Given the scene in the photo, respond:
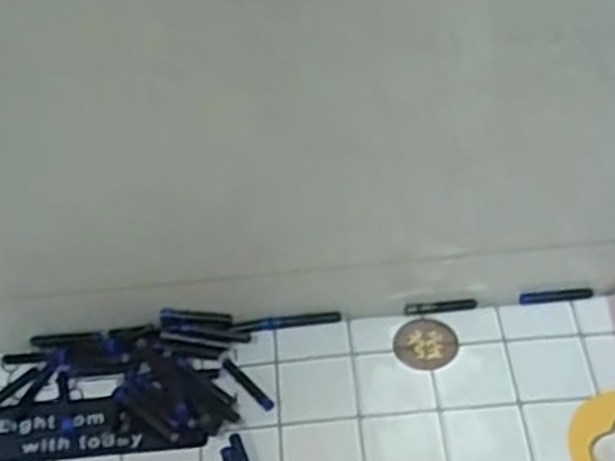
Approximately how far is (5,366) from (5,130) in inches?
6.68

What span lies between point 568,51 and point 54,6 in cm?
25.8

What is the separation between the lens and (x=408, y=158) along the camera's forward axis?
1.751ft

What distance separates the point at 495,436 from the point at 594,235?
15.6 centimetres

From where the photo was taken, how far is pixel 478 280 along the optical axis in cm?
62.8

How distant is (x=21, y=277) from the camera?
60.2 cm

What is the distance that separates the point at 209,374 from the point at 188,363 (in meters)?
0.016

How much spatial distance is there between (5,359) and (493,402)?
317 mm

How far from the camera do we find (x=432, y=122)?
519 millimetres

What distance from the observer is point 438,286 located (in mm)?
631

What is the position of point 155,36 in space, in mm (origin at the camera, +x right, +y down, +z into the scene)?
(-76, -96, 491)

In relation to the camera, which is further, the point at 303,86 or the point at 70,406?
the point at 70,406

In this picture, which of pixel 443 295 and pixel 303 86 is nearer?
pixel 303 86

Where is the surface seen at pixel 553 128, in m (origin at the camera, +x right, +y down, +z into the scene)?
(0.137, -0.055, 0.539)

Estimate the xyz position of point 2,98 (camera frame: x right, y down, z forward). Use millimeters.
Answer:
(-163, -69, 519)

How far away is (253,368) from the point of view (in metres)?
0.603

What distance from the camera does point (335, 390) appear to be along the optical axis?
585mm

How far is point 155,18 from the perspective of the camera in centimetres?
48.2

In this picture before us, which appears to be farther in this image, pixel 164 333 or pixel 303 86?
pixel 164 333

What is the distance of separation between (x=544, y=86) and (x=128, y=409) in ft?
1.015

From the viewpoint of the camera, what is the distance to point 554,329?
2.008ft
